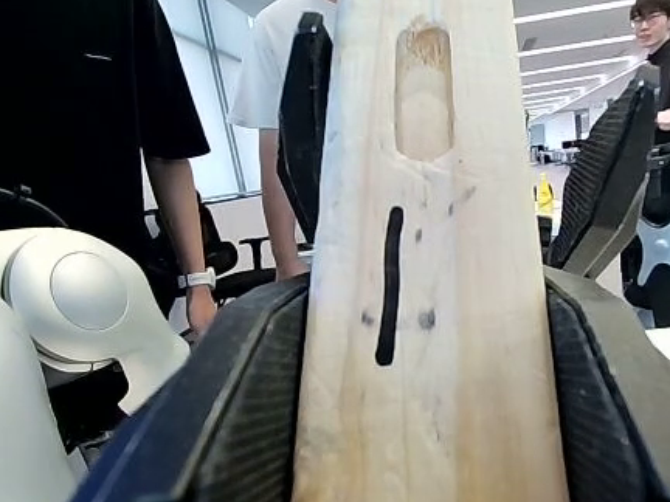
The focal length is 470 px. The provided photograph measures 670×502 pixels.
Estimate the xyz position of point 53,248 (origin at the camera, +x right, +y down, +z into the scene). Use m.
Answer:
(-0.156, -0.001, 0.298)

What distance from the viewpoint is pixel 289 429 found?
0.241ft

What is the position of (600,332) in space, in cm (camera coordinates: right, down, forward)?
(3.7, 1.2, 6.1)

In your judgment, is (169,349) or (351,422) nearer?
(351,422)

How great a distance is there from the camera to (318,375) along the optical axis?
2.99 inches

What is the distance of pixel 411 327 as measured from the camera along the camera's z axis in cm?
7.5

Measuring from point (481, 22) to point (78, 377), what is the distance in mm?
293

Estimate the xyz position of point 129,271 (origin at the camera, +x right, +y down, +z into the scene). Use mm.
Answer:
(-127, 13, 324)

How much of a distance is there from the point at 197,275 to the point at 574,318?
3.401 feet

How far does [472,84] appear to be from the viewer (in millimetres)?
91

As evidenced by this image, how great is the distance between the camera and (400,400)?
72 mm

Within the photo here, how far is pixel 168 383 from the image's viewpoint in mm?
66

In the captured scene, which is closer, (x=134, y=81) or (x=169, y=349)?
(x=169, y=349)

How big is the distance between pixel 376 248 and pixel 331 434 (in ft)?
0.101

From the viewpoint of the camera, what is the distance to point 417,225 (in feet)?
0.268

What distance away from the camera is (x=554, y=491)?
6.3cm

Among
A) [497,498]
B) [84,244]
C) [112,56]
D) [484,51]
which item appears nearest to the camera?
[497,498]

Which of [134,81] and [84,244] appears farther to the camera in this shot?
[134,81]

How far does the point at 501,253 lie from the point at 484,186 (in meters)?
0.013

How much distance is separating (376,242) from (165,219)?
103.6 centimetres

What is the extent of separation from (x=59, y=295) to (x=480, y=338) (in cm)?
27.4

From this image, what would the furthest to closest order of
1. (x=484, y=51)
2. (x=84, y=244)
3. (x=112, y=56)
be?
1. (x=112, y=56)
2. (x=84, y=244)
3. (x=484, y=51)

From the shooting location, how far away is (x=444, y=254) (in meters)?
0.079
